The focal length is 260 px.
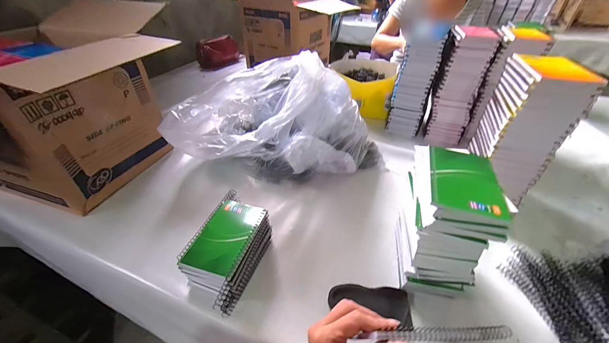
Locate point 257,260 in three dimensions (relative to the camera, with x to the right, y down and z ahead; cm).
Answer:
(-8.2, 15.6, 45.8)

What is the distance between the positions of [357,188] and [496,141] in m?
0.276

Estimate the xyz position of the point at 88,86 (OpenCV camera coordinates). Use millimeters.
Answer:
(-414, -163, 500)

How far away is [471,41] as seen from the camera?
2.003ft

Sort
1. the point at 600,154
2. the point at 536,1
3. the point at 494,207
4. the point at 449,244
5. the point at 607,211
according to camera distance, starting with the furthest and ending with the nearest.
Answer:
the point at 536,1, the point at 600,154, the point at 607,211, the point at 449,244, the point at 494,207

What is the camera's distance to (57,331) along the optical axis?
37.04 inches

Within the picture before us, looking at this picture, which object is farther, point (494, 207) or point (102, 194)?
point (102, 194)

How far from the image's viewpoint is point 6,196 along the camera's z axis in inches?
23.92

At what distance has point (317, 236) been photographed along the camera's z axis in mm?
506

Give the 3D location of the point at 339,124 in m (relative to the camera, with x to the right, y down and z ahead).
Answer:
(0.089, -0.118, 0.660)

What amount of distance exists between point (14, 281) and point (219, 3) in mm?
1469

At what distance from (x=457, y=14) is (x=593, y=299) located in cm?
116.5

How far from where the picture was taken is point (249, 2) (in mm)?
1060

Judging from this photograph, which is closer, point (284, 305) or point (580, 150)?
point (284, 305)

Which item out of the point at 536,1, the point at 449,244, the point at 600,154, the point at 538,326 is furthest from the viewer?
the point at 536,1

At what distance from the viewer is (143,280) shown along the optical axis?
1.748 feet

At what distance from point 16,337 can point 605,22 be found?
3.424m

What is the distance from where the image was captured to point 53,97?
448 millimetres

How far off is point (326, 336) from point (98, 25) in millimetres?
1006

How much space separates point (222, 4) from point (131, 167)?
1.219 meters

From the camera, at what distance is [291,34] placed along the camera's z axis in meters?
0.990

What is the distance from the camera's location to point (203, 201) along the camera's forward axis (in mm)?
599

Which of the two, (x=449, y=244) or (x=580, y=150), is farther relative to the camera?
(x=580, y=150)
